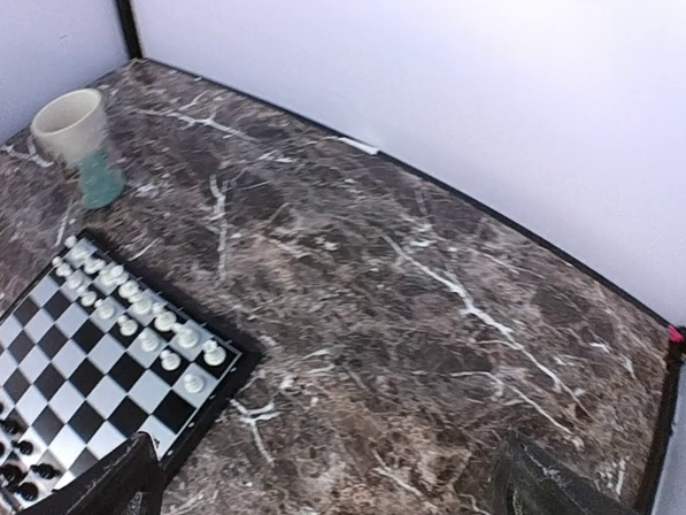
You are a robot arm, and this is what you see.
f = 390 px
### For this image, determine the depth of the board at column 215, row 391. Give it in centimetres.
approx. 32.1 cm

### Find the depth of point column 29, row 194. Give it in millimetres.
approx. 463 mm

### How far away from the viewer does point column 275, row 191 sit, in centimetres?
approx. 48.9 cm

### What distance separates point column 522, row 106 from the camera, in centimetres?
approx. 40.3 cm

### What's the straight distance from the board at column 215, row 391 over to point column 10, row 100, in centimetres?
approx. 73.2 cm

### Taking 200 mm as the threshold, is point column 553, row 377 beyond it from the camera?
yes

